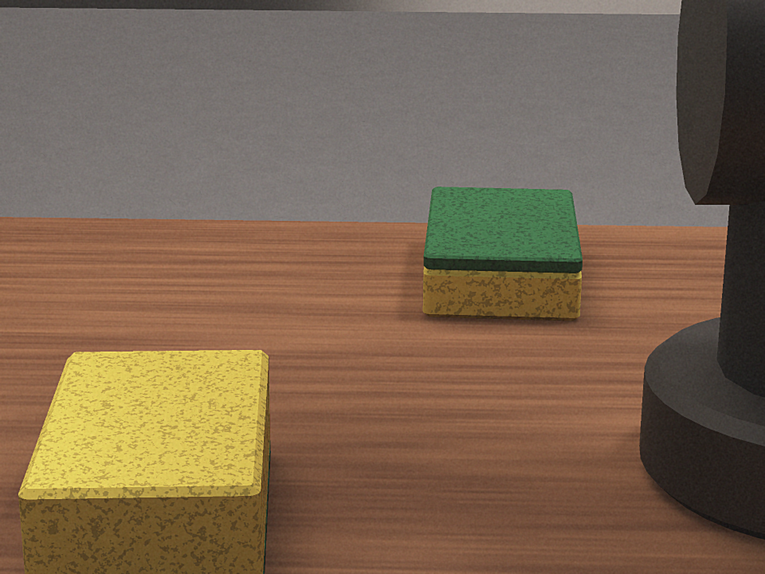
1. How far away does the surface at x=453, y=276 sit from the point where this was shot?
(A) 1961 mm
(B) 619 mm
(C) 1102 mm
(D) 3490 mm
(B) 619 mm
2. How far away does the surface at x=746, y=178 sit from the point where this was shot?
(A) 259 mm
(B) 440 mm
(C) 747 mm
(B) 440 mm
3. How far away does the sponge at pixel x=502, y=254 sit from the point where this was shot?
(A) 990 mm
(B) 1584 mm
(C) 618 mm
(C) 618 mm
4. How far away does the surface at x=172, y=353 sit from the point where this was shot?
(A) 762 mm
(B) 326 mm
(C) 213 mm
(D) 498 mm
(D) 498 mm
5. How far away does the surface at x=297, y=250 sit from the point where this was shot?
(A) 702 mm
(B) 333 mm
(A) 702 mm
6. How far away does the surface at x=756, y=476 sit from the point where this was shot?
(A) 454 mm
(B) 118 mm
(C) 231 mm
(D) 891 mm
(A) 454 mm
